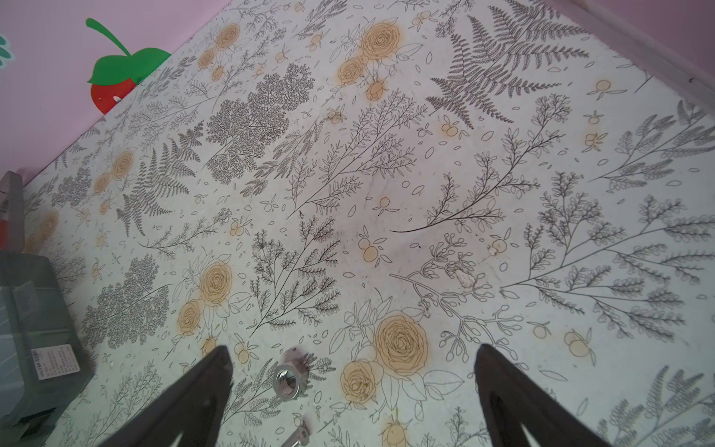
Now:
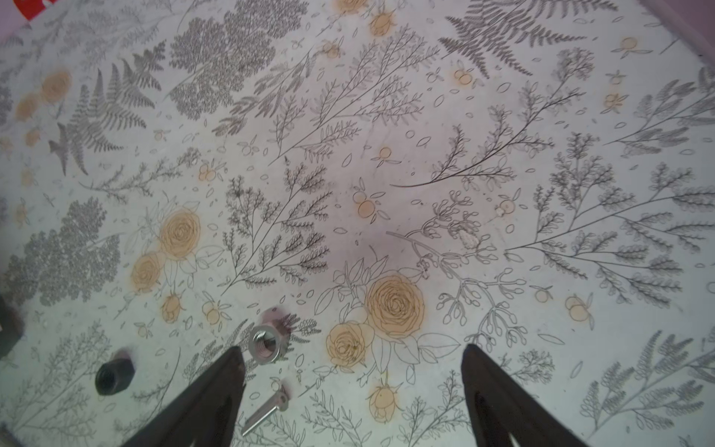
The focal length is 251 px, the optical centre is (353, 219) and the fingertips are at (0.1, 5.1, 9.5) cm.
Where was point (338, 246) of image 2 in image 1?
[347, 289]
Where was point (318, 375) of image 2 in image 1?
[335, 411]
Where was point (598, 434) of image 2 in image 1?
out of view
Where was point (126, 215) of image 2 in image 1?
[173, 268]
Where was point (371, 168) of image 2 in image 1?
[373, 217]
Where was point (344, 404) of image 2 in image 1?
[359, 440]
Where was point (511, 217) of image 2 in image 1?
[503, 255]
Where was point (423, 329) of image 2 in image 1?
[428, 366]
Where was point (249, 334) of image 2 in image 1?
[273, 372]
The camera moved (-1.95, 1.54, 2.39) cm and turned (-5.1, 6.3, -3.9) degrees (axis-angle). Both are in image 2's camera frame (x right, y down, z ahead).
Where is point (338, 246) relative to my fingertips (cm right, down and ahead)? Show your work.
Match in image 1: (347, 289)
Lens distortion: small
With the camera's turn undone = (347, 289) rotated by (5.1, -6.3, 3.9) degrees = (316, 264)
Parallax in x = 316 - 338 = -22 px
Pixels from centre = 316 - 353 = -37 px
Depth = (focal length · move right - pixels from centre · move ahead) / parallax = (251 · (-1.95) - (-37) · 2.39) / (-22) = (-489.45 - (-88.43)) / (-22) = -401.02 / (-22) = 18.2 cm
Right of the camera ≈ -1.1 cm
Down from the camera ≈ 1.8 cm
Offset = (right, down, depth) - fingertips = (-1.1, 1.8, 18.2) - (0.1, 5.1, 9.5) = (-1.2, -3.3, 8.7) cm
Between the fingers? no
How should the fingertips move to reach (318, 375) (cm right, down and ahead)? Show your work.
Match in image 1: (335, 411)
Lens distortion: small
With the camera's turn undone = (335, 411) rotated by (5.1, -6.3, 3.9) degrees = (297, 378)
Parallax in x = 297 - 318 = -21 px
Pixels from centre = 297 - 353 = -56 px
Depth = (focal length · move right - pixels from centre · move ahead) / parallax = (251 · (-1.95) - (-56) · 2.39) / (-21) = (-489.45 - (-133.84)) / (-21) = -355.61 / (-21) = 16.9 cm
Right of the camera ≈ -2.3 cm
Down from the camera ≈ 9.8 cm
Offset = (right, down, depth) - fingertips = (-2.3, 9.8, 16.9) - (0.1, 5.1, 9.5) = (-2.4, 4.7, 7.4) cm
Between the fingers? no
